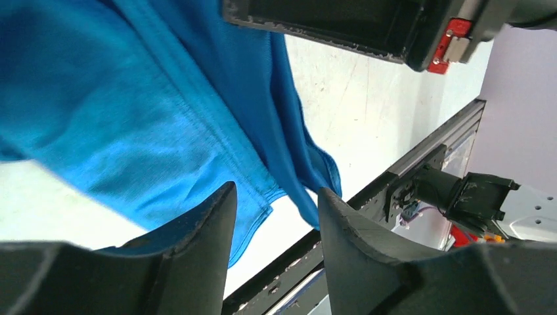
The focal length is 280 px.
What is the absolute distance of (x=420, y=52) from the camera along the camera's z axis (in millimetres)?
110

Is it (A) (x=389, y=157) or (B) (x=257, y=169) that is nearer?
(B) (x=257, y=169)

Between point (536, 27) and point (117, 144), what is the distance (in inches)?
8.56

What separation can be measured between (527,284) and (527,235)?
1.475 ft

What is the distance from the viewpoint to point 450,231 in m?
0.914

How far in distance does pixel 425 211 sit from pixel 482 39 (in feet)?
1.981

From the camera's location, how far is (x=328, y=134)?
0.299 metres

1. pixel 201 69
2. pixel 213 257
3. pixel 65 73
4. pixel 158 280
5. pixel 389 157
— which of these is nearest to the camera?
pixel 158 280

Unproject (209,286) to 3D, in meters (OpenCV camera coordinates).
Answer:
(-0.022, 0.039, 0.086)

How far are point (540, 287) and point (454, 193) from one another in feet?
1.603

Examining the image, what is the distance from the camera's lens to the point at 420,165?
492mm

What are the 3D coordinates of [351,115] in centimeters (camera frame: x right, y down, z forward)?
(8.0, -4.9, 31.6)

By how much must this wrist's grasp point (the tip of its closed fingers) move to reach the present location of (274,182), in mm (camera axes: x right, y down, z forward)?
(-3, 3, 99)

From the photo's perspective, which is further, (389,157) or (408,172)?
(408,172)

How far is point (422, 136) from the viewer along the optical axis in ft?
1.562

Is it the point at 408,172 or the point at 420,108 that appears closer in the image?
the point at 420,108

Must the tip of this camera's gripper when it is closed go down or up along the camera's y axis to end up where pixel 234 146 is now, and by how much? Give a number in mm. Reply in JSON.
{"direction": "up", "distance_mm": 27}

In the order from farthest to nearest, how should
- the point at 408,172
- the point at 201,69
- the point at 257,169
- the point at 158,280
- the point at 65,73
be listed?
the point at 408,172 > the point at 257,169 > the point at 201,69 > the point at 65,73 > the point at 158,280

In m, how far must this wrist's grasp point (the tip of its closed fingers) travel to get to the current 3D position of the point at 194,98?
0.082

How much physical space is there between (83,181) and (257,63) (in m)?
0.114

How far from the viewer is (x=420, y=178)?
0.482m

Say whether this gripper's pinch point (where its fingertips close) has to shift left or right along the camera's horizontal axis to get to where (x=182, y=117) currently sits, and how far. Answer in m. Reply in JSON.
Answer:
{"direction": "left", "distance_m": 0.060}

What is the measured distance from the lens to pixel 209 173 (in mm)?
207

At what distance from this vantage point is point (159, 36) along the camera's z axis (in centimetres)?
15.0

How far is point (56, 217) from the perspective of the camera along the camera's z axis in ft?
0.517

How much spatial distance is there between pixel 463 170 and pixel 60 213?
83.0 cm

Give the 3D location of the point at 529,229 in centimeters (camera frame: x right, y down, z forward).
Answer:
(31.7, 9.0, 35.6)
